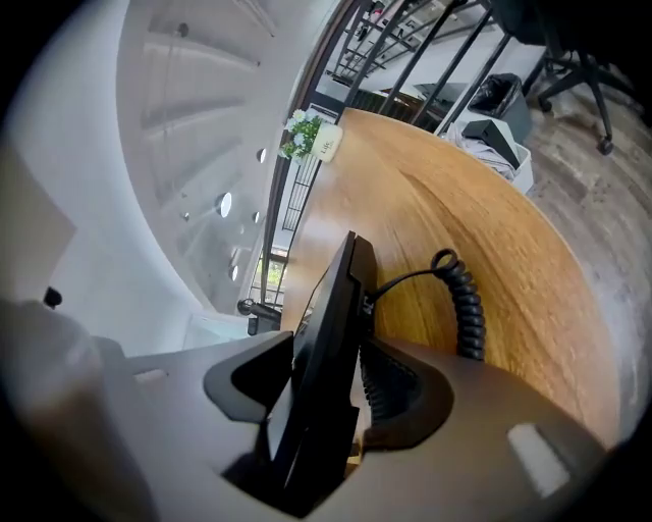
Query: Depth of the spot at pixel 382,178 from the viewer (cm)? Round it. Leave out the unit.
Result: 17
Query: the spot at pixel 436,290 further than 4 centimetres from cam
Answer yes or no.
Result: yes
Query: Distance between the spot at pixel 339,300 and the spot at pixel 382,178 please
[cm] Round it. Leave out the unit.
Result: 16
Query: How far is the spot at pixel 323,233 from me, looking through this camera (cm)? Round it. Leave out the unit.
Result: 37
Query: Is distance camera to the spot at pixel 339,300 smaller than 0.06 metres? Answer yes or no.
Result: no
